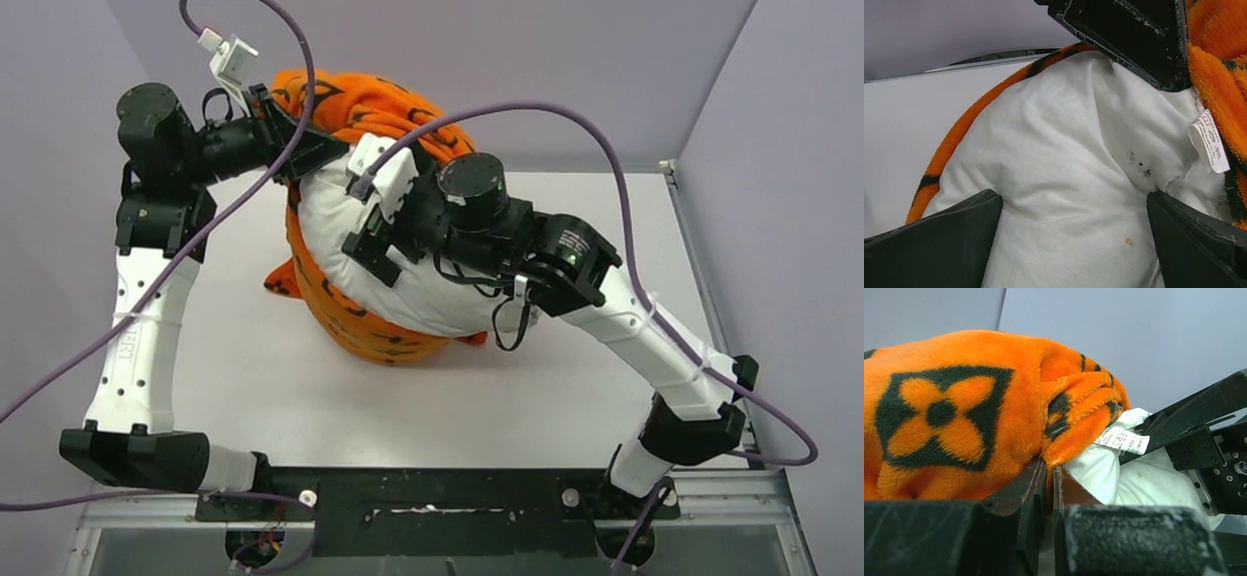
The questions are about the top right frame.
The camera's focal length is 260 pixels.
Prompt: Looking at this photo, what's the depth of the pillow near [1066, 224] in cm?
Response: About 12.1 centimeters

